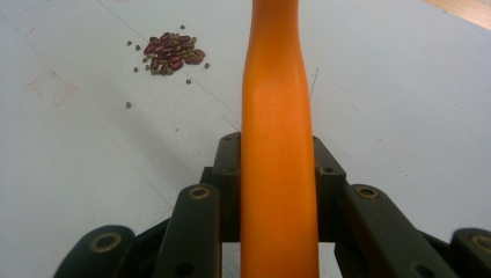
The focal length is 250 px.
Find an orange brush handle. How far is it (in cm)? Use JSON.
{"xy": [278, 199], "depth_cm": 7.2}
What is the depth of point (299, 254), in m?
0.068
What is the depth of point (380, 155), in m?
0.212
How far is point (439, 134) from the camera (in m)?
0.224
